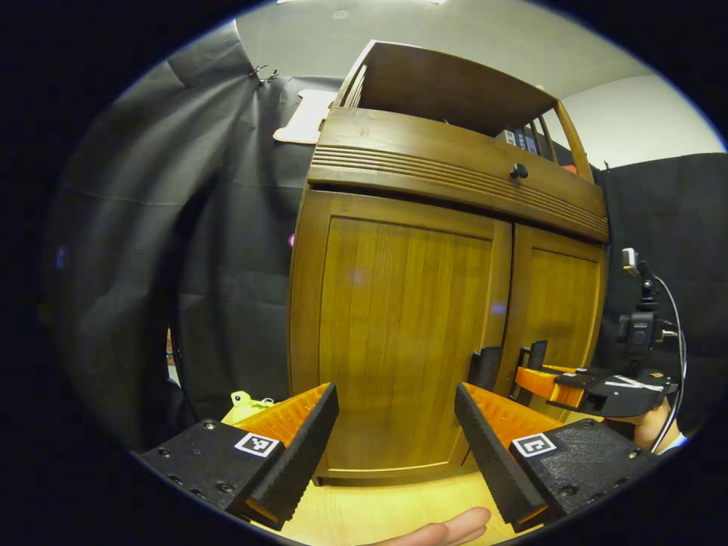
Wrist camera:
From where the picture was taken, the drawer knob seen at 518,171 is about 26 centimeters away.
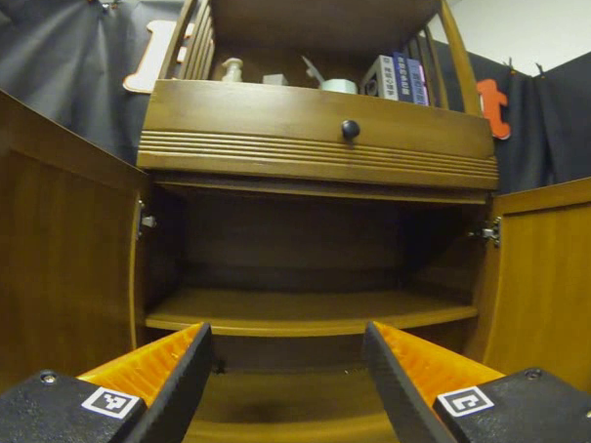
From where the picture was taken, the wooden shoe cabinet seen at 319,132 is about 37 centimeters away.
